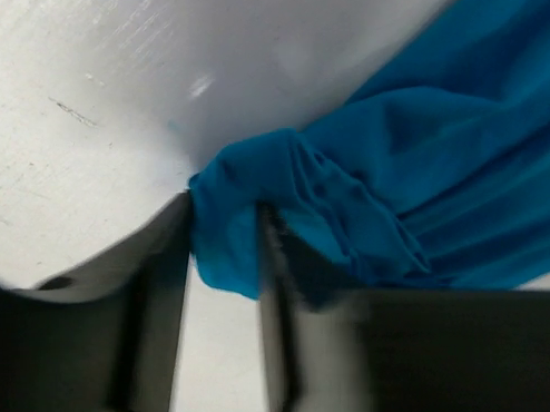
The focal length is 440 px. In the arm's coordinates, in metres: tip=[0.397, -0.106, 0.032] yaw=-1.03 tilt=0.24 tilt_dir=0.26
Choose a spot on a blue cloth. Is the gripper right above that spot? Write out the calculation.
Blue cloth: at (451, 177)
Going straight down, the gripper lands at: (223, 204)
Error right in the picture ≈ 0.084 m
Error up in the picture ≈ 0.001 m
Picture right, in the arm's axes = (cos(yaw), sin(yaw)) = (cos(-1.03), sin(-1.03)) = (0.515, -0.857)
Picture up, in the arm's axes = (-sin(yaw), cos(yaw)) = (0.857, 0.515)
Move = error right × picture right + error up × picture up = 0.084 × (0.515, -0.857) + 0.001 × (0.857, 0.515) = (0.044, -0.071) m
New position = tip + move = (0.397, -0.106) + (0.044, -0.071) = (0.441, -0.177) m
Distance to move = √(0.044² + (-0.071)²) = 0.084 m
Lined up (within 0.02 m)? 0.084 ≥ 0.02, so no
